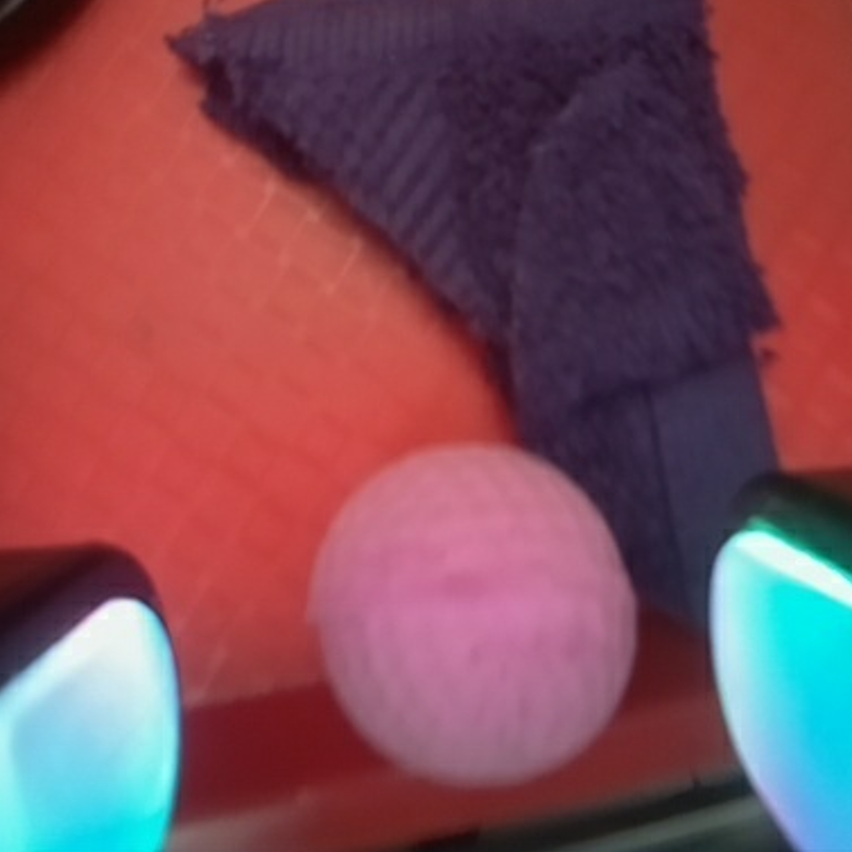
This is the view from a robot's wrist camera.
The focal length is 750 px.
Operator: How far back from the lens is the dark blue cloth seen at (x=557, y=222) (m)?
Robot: It's 0.103m away.
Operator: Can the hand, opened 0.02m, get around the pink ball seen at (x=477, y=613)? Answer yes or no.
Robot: no
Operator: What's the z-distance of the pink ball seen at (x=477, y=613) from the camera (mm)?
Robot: Roughly 79mm from the viewpoint.
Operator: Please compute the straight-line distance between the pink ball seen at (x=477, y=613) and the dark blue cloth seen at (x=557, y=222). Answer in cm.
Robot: They're about 5.2cm apart.
